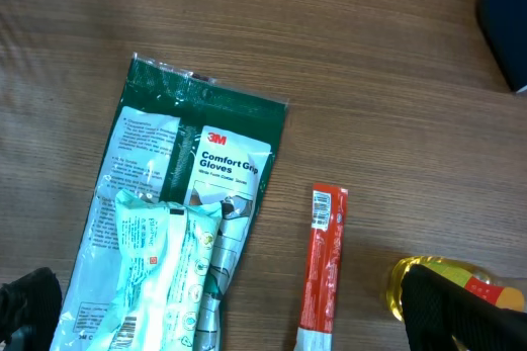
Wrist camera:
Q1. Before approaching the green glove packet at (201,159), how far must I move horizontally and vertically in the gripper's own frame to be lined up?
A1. 24 mm to the left, 39 mm down

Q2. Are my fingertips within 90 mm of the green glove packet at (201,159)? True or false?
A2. false

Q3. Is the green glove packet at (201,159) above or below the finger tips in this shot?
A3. above

